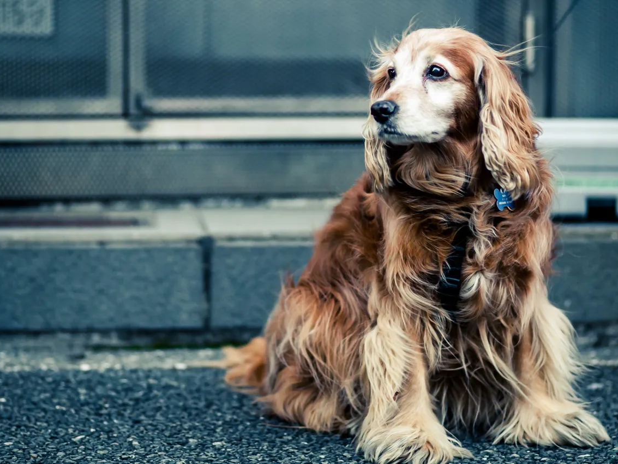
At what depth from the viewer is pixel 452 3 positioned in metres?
5.07

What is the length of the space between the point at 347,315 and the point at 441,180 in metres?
0.56

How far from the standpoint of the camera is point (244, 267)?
4.05m

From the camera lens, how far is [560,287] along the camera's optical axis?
4.03 meters

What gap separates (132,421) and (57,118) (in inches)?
96.0

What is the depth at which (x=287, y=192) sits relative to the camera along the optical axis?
5062 mm

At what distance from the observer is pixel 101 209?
4964 millimetres

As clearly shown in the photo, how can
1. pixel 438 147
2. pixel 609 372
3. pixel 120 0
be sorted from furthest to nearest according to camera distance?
pixel 120 0 > pixel 609 372 > pixel 438 147

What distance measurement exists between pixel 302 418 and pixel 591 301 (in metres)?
1.76

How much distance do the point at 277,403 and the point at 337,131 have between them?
2.32 meters

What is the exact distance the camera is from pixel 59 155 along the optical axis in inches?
194

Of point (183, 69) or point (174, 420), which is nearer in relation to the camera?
point (174, 420)

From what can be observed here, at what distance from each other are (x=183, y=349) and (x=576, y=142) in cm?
212

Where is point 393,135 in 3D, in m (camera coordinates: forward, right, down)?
(2.49, 0.24, -0.28)

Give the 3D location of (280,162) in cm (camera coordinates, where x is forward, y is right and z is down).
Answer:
(504, -17, -40)

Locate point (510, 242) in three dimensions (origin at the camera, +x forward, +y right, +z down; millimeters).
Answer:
(2566, 602, 32)

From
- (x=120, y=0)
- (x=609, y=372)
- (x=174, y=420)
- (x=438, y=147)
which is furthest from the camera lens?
(x=120, y=0)

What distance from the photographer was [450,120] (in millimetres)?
2561

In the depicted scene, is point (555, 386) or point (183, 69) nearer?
point (555, 386)

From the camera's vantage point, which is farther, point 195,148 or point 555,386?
point 195,148

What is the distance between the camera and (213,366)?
3.77 meters

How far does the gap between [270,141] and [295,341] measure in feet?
7.53

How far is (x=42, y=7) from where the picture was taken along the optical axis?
16.3ft
